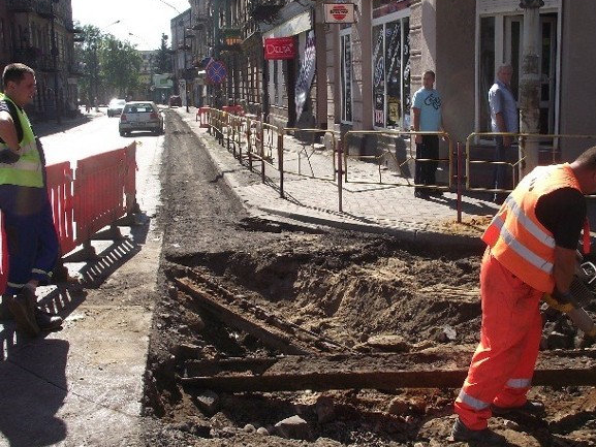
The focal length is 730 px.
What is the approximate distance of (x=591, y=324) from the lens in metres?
4.24

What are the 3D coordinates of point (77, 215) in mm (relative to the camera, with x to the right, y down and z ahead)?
(-2337, -91, 7877)

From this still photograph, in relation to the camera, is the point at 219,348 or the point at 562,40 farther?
the point at 562,40

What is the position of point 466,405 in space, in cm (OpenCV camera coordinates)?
(95, 103, 414)

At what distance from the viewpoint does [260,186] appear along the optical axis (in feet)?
43.3

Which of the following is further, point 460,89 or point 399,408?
point 460,89

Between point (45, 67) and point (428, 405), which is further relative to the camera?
point (45, 67)

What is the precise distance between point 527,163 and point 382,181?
4503 millimetres

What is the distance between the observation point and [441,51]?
1212 cm

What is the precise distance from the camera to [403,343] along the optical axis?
5822 millimetres

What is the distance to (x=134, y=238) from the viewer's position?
9.13 meters

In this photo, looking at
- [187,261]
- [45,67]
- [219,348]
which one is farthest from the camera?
[45,67]

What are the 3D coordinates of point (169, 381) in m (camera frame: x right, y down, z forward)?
(-0.87, 1.07, 5.05)

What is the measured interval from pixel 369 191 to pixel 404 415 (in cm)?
728

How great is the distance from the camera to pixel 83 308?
6178 mm

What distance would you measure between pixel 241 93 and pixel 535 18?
35.0 m

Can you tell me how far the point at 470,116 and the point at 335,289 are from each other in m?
5.95

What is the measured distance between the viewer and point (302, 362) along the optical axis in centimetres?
518

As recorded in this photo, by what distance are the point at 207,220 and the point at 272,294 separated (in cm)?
294

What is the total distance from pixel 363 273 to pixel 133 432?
4.09 metres

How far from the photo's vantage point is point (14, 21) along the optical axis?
4910cm

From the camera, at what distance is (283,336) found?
6157 millimetres

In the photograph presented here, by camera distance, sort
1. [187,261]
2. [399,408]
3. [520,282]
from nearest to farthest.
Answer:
[520,282], [399,408], [187,261]
